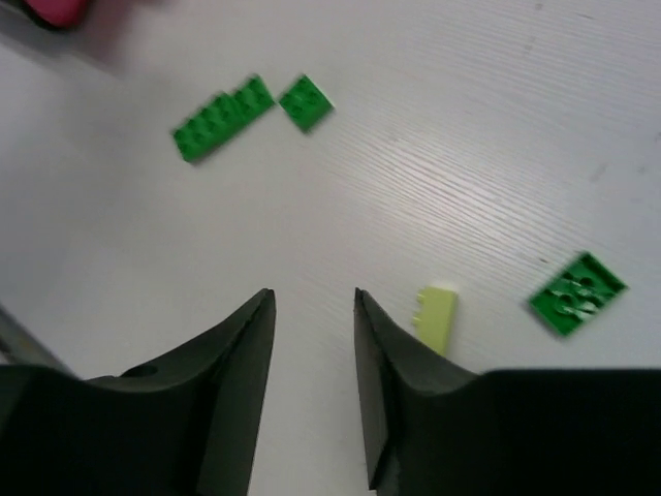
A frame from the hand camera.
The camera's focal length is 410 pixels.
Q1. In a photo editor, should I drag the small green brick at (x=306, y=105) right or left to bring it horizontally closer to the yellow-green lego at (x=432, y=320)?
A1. Right.

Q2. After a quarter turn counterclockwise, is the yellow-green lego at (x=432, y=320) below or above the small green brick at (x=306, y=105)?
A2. Above.

